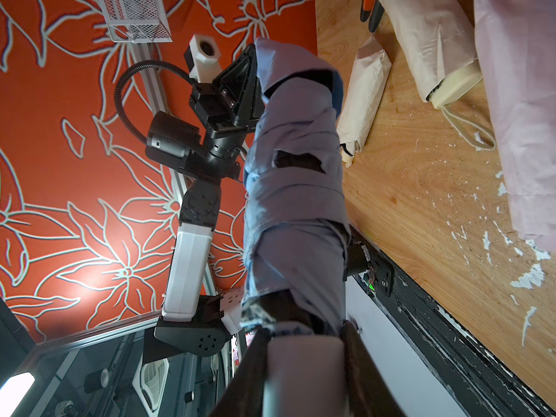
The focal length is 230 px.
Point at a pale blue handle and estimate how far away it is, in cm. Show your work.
Position in the image: (302, 372)
Opposite edges: (267, 375), (344, 375)
Apparent size = 344 - 267 = 77 px
Actual size ≈ 2.4 cm
Distance from the camera = focal length * actual size / apparent size = 230 * 2.4 / 77 = 7.2 cm
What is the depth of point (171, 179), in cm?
65.1
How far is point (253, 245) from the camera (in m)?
0.099
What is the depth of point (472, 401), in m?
0.323
